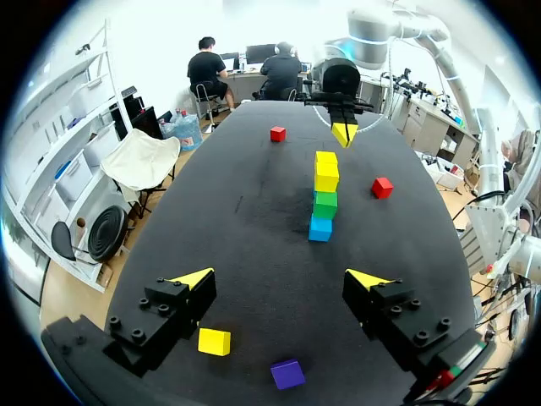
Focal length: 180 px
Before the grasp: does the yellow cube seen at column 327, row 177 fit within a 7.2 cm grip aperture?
yep
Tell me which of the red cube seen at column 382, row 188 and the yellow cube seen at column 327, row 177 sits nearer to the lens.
the yellow cube
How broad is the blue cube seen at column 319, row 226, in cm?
3.2 cm
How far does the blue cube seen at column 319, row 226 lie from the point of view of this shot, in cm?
24.8 cm
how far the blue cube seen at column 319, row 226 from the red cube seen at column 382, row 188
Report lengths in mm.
164 mm
